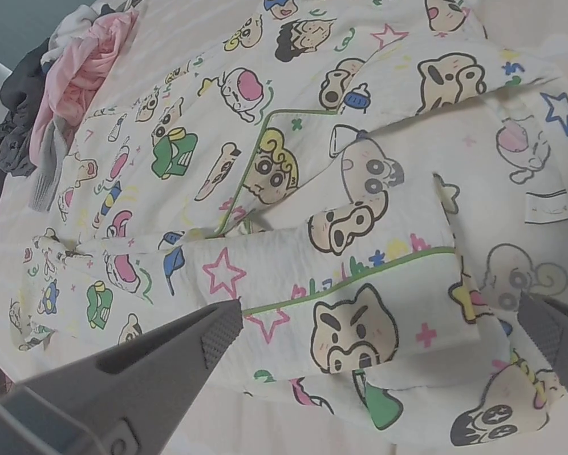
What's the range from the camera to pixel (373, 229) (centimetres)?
14.0 cm.
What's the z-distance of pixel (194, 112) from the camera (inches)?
10.2 in.
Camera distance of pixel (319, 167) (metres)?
0.191 m.
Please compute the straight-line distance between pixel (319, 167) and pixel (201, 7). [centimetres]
37.9 cm.
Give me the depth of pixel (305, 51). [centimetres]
22.0 cm.
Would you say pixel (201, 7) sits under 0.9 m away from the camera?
Yes.
